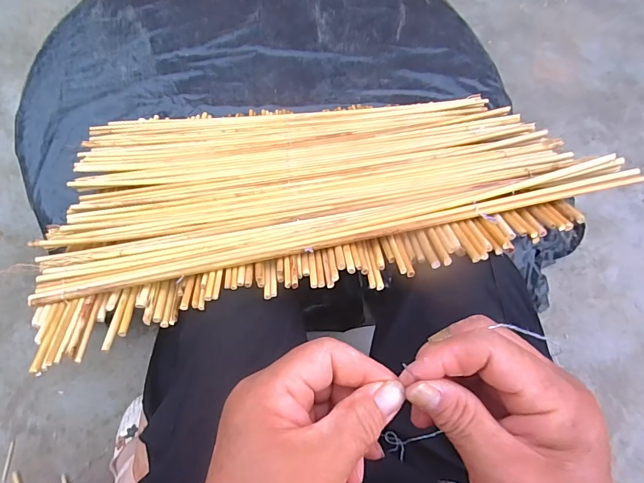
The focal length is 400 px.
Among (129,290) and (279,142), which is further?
(279,142)

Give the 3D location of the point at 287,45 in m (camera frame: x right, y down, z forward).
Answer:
(-0.074, -0.405, 0.834)

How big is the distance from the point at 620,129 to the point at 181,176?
117.8 centimetres

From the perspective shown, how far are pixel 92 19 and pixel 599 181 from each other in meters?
0.961

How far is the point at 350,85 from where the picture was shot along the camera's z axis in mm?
798

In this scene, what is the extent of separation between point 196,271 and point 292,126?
0.339m

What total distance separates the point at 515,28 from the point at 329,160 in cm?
109.3

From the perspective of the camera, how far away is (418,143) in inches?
23.02

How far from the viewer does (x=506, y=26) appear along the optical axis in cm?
129.2

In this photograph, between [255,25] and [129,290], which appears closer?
[129,290]

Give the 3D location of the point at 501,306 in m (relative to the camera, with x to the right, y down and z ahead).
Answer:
(0.163, 0.060, 0.385)

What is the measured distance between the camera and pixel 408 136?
0.605 m

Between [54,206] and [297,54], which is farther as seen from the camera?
[297,54]

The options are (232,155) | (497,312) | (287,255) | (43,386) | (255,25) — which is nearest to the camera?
(497,312)

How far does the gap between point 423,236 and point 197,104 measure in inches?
21.26

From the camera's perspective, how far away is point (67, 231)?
0.497 m

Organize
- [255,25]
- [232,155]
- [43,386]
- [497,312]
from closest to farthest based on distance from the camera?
1. [497,312]
2. [232,155]
3. [43,386]
4. [255,25]

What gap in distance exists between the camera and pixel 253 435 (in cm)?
16.8

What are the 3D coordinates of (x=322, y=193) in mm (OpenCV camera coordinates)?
(0, -59, 505)

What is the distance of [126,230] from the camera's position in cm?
50.3

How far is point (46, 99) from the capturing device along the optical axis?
741 mm

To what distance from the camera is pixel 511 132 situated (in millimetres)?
586

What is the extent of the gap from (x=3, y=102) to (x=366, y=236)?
3.733 ft
